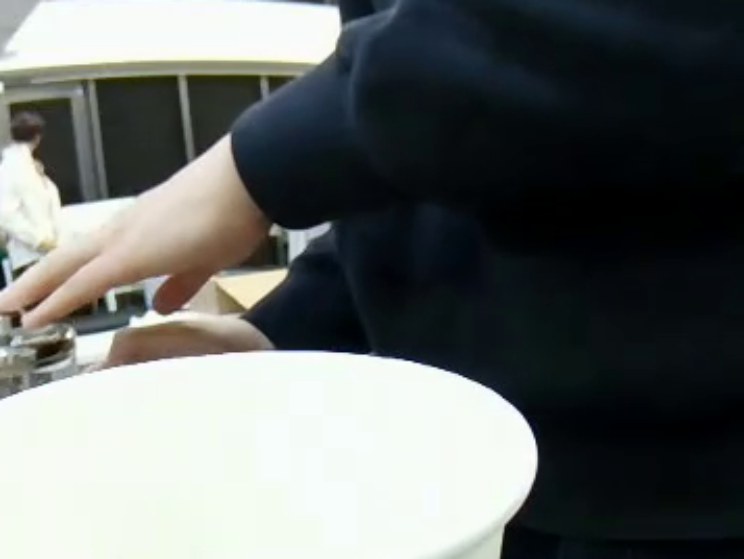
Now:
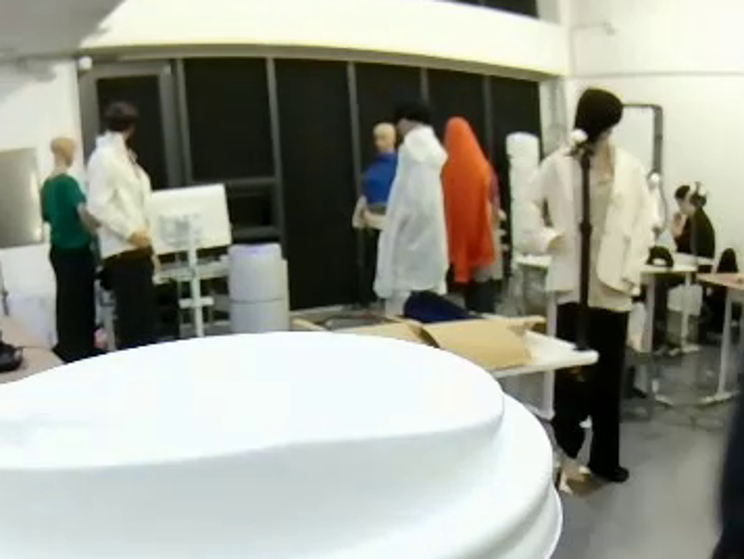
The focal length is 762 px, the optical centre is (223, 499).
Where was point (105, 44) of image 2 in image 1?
[15, 67]
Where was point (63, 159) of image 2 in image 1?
out of view
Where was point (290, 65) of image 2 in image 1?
[202, 82]
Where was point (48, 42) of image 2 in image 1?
out of view
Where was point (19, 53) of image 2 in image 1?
out of view
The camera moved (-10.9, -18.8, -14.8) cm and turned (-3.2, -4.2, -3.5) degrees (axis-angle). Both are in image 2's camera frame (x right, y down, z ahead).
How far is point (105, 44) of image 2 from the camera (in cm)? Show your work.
Same point in image 1: (15, 67)
Lens distortion: too large to triangulate
Depth by eye: about 534.0 cm
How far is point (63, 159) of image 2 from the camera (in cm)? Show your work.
Same point in image 1: out of view, so can't triangulate
Depth by eye: about 443.4 cm
